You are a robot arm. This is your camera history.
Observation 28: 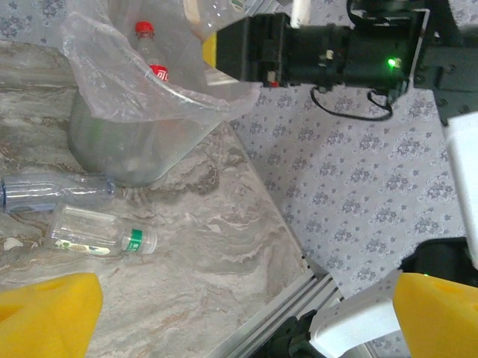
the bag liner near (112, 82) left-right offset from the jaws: 6.7 in to the left
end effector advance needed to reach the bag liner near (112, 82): 12.4 in
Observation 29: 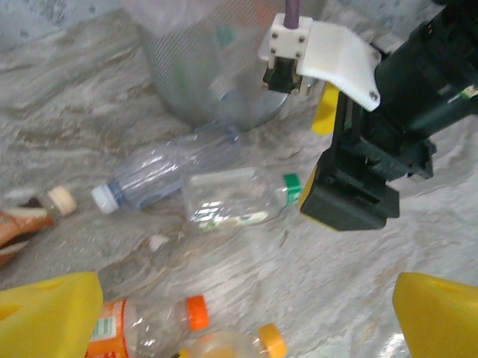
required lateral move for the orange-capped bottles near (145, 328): left
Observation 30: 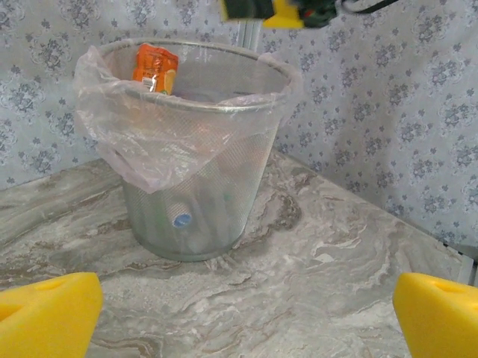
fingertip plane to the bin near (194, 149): 9.3 in
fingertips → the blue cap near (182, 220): 12.9 in
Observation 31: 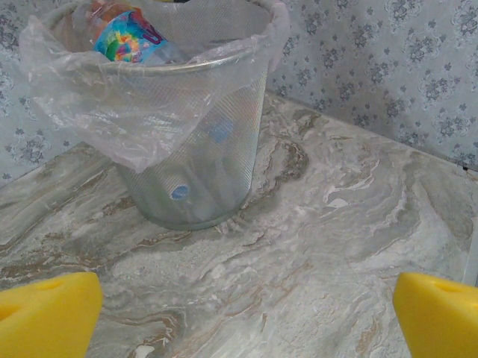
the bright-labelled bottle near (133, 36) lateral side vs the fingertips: left
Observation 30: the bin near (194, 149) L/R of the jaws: left
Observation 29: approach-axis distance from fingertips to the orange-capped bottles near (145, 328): 4.0 in
